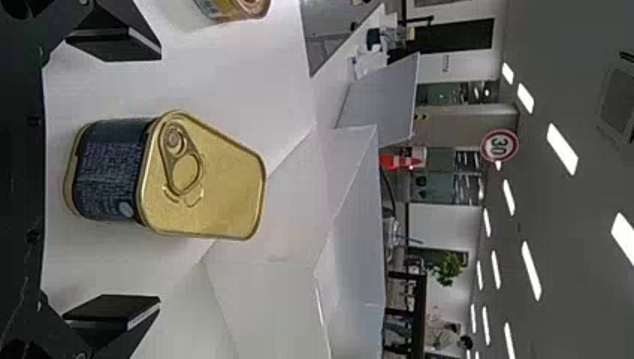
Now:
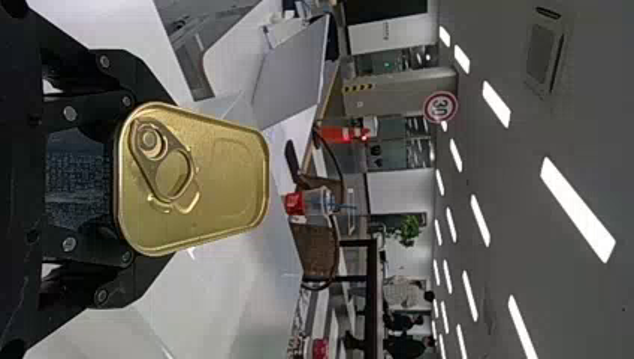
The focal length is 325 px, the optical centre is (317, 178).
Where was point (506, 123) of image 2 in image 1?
[571, 170]
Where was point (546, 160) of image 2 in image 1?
[619, 217]
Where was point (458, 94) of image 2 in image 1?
[519, 134]
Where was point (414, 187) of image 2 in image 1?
[458, 224]
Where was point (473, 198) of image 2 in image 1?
[524, 245]
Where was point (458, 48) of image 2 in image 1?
[522, 86]
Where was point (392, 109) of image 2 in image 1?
[444, 142]
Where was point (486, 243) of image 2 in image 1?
[536, 296]
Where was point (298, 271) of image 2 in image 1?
[382, 304]
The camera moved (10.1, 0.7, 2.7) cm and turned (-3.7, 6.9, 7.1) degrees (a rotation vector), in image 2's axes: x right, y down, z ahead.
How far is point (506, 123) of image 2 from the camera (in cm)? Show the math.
Match in image 1: (571, 170)
Lens distortion: small
Without the rotation = (571, 170) rotated by (3.7, -6.9, -7.1) degrees = (511, 124)
Parallax in x = 511 − 506 = 5 px, too small to triangulate
Estimated depth ≈ 470.3 cm
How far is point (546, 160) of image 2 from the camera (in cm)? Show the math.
Match in image 1: (619, 217)
Lens distortion: small
Without the rotation = (619, 217) rotated by (3.7, -6.9, -7.1) degrees = (554, 162)
Parallax in x = 554 − 546 = 8 px, too small to triangulate
Estimated depth ≈ 351.5 cm
